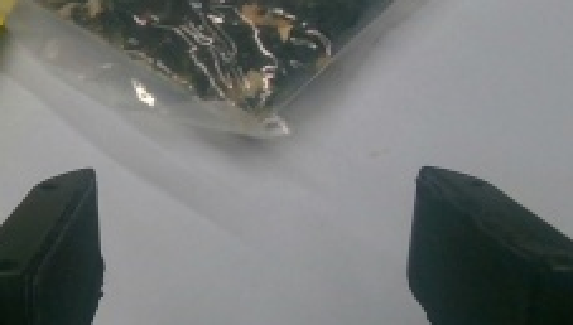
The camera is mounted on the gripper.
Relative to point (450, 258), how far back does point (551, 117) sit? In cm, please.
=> 13.6 centimetres farther.
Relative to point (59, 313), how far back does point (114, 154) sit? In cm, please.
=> 13.2 centimetres farther.
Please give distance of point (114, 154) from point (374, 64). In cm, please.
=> Best guess: 11.7 centimetres.
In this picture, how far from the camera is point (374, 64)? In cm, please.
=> Approximately 24.5 centimetres.
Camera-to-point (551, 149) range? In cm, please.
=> I'd say 21.5 centimetres.
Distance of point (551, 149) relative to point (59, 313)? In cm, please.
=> Looks like 19.2 centimetres.
